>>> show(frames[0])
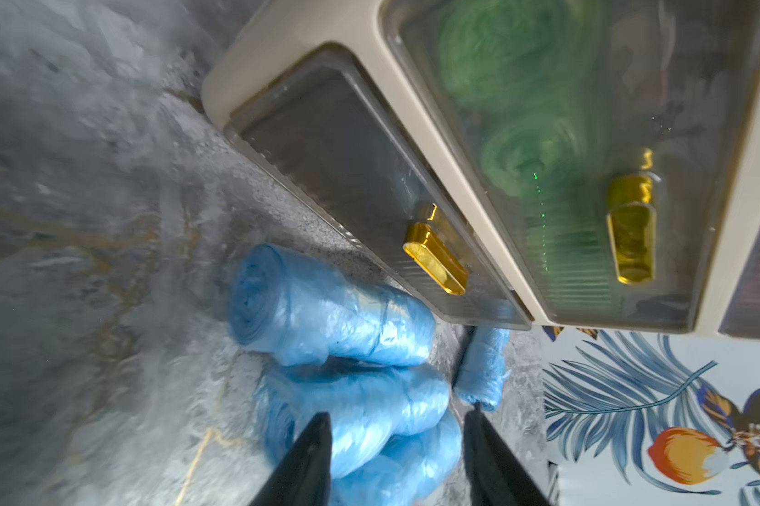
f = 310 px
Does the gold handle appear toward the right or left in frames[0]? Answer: right
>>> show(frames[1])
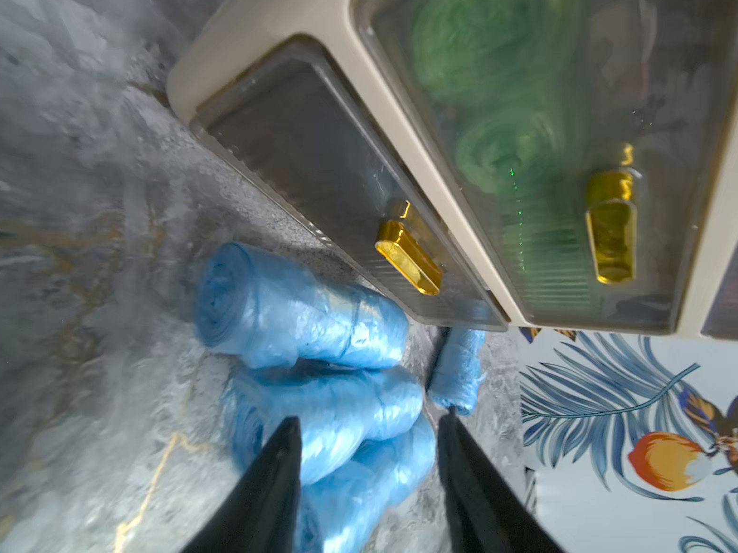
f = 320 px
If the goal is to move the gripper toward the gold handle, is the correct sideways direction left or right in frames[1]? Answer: right
